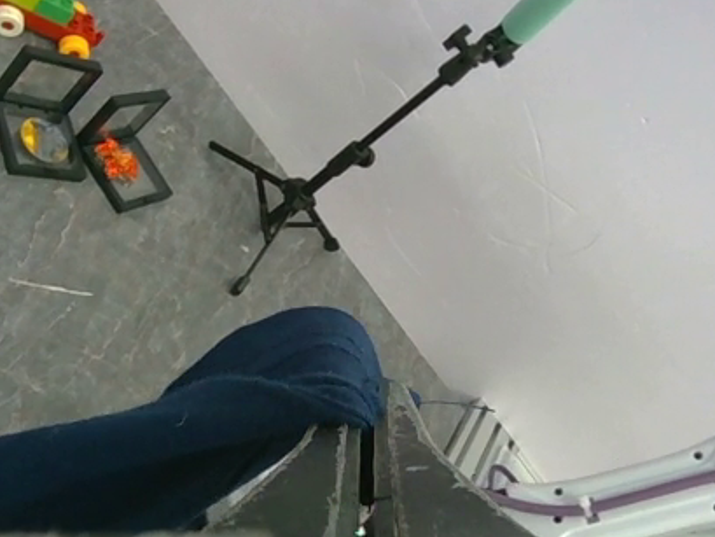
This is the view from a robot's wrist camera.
### What depth would a depth sensor at the camera report for the spot at (556, 91)? Use cm. Roughly is fine. Digits only.
80

### how about the spot at (378, 205), is it farther than 50 centimetres from the camera
Write 1 for yes and 0 for no.
1

### What's the 3D distance the spot at (511, 341) to the spot at (228, 291)? Use cm. Roughly is fine. Digits only.
37

